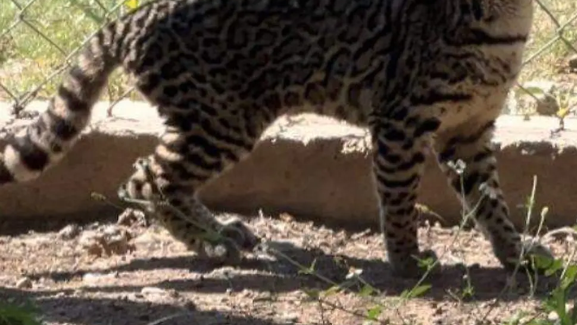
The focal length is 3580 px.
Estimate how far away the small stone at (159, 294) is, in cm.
951.6
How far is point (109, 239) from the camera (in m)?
10.38
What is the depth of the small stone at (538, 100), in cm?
1173.4
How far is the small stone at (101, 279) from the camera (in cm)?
988.3
